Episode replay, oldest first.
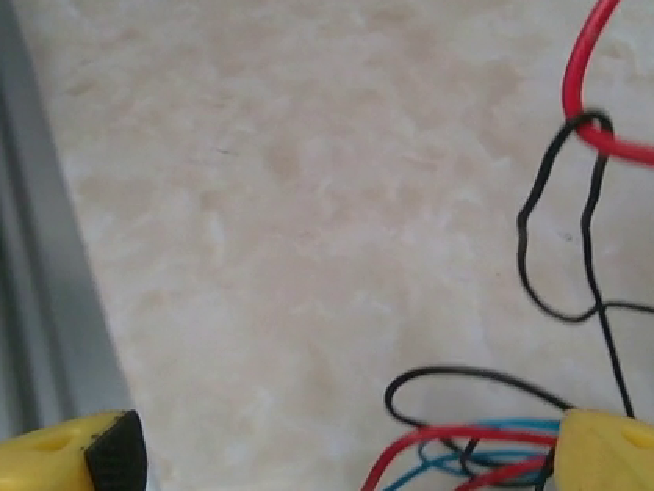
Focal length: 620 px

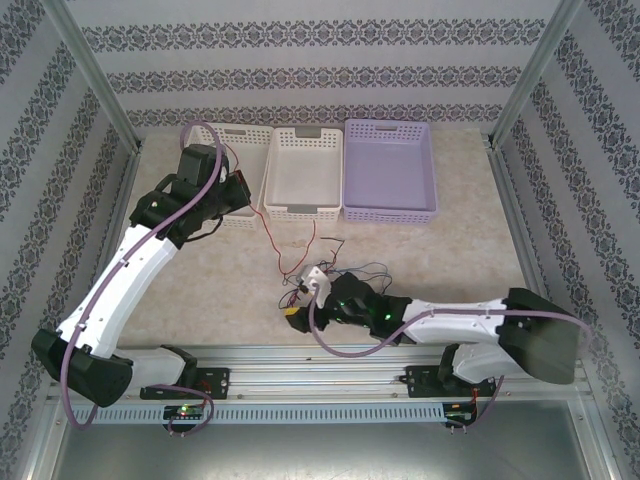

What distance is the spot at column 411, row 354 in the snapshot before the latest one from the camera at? 224 mm.
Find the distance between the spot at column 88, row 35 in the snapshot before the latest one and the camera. 381 mm.
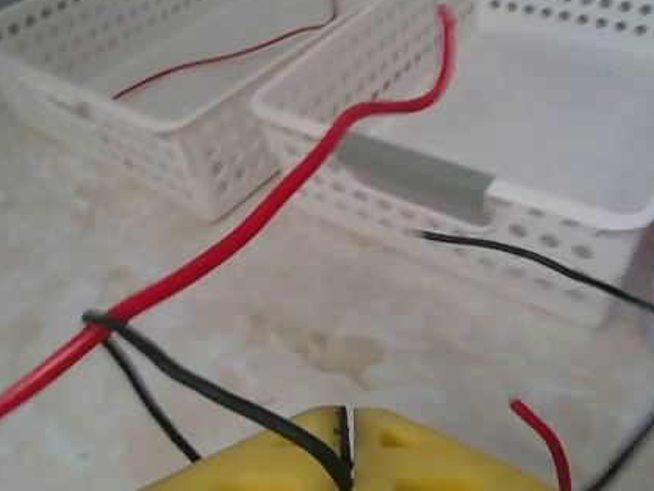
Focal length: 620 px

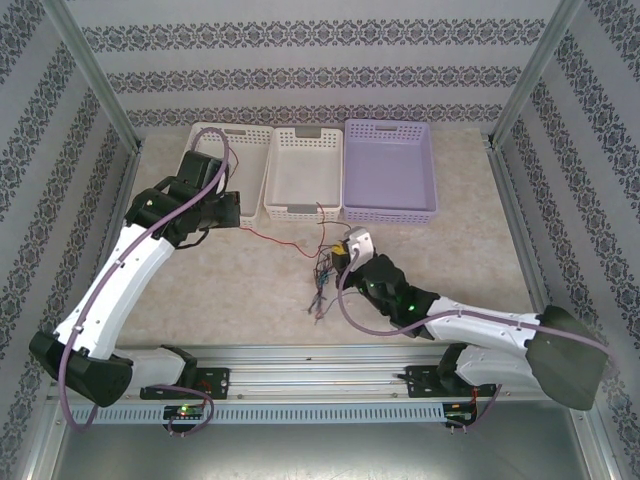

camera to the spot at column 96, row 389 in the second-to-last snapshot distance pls 310 mm.
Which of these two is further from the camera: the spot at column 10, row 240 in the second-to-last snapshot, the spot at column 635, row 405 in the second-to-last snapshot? The spot at column 10, row 240 in the second-to-last snapshot.
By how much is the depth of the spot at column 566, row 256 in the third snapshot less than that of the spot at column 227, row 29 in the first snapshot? 88 mm.
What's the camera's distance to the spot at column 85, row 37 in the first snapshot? 380 mm.
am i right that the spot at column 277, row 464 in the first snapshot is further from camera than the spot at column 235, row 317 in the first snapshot No.
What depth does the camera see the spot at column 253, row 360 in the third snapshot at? 311 mm.
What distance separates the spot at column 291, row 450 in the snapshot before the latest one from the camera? 80 mm.
